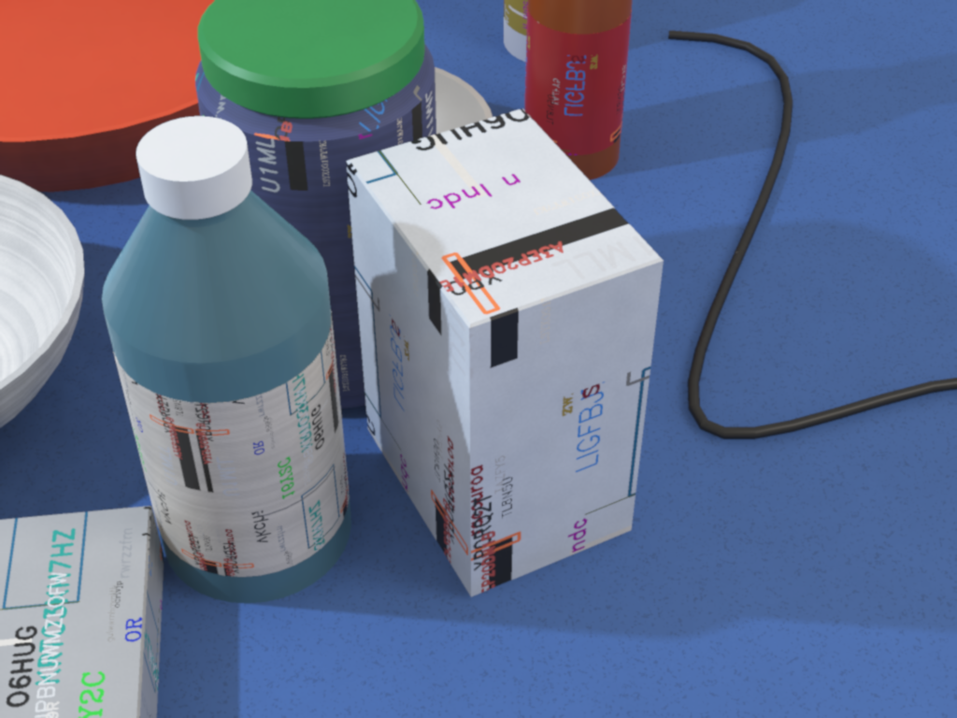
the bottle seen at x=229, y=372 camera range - 404 millimetres.
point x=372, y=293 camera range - 471 millimetres.
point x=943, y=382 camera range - 549 millimetres.
